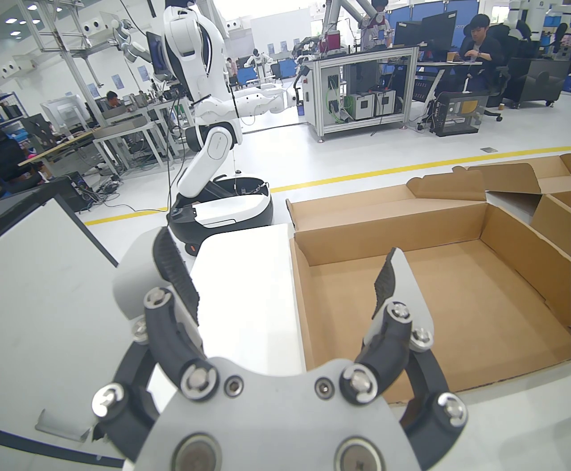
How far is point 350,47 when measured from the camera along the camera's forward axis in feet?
8.079

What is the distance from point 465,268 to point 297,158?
2449 millimetres

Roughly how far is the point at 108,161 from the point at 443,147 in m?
4.371

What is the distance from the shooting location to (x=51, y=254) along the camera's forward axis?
356mm

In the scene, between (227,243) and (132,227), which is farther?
(132,227)

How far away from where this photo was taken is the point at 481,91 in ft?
7.282

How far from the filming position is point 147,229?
191.6 centimetres

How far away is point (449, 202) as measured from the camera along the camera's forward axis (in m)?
0.362

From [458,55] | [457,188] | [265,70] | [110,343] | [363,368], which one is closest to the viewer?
[363,368]

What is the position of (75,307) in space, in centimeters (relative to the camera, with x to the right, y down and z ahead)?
(-38.5, 13.2, 38.1)

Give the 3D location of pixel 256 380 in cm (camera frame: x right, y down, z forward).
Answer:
(-0.6, 4.1, 6.0)

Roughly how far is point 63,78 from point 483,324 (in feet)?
20.449

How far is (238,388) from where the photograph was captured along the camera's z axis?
0.060 metres

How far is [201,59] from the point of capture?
866mm

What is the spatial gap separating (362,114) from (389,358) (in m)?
3.293

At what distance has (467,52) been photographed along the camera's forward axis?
86.52 inches

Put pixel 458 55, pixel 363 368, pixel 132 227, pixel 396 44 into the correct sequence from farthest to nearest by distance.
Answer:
pixel 396 44
pixel 458 55
pixel 132 227
pixel 363 368

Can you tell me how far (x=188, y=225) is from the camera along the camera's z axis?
1308 millimetres

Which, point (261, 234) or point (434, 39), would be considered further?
point (434, 39)

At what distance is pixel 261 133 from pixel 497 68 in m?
3.122

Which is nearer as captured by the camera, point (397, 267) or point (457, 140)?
point (397, 267)

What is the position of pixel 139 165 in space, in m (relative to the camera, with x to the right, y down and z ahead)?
(-2.254, -1.188, 3.380)

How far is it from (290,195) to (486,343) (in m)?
1.801
